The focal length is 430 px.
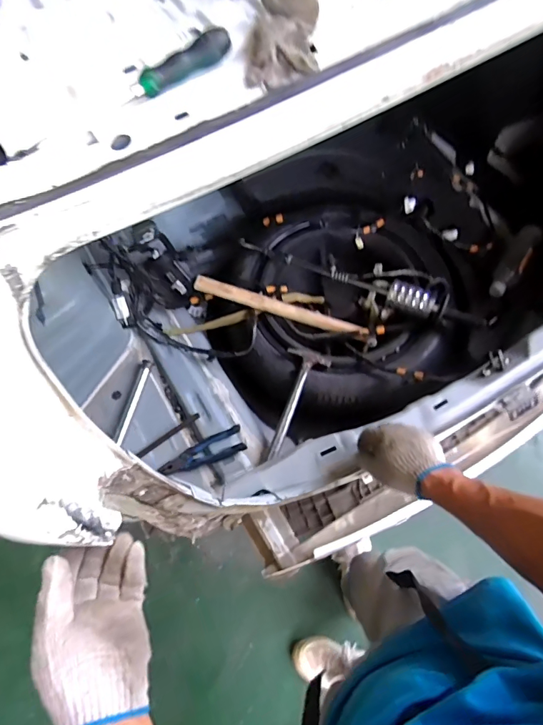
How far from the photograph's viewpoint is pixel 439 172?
1.18 metres

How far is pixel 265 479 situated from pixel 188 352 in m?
0.43

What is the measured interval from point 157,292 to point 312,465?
1.851 ft

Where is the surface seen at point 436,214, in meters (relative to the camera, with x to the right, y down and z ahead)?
(0.440, -0.396, 1.161)

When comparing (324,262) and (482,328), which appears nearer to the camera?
(482,328)

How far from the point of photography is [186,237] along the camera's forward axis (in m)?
1.28

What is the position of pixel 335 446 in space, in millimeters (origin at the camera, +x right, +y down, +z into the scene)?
(103, 135, 698)

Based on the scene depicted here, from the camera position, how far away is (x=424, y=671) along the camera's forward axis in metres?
0.39

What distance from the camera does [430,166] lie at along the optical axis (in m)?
1.18

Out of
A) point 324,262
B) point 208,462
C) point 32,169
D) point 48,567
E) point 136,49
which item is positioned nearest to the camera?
point 48,567

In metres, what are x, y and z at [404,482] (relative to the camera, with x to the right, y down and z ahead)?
(0.172, 0.154, 0.560)

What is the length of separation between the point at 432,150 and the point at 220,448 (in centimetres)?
100.1

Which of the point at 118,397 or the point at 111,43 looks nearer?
the point at 111,43

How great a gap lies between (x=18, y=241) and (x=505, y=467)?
1.51m

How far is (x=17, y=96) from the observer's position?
50.0 cm

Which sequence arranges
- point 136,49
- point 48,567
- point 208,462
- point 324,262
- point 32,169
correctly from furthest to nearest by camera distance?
point 324,262, point 208,462, point 136,49, point 32,169, point 48,567

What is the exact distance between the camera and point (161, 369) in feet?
3.28

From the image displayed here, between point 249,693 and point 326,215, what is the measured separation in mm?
1279

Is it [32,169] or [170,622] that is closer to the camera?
[32,169]

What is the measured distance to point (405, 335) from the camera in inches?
38.40

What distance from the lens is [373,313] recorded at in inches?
42.13

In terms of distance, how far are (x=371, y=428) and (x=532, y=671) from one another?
0.34 m

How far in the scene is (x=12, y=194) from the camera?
17.60 inches
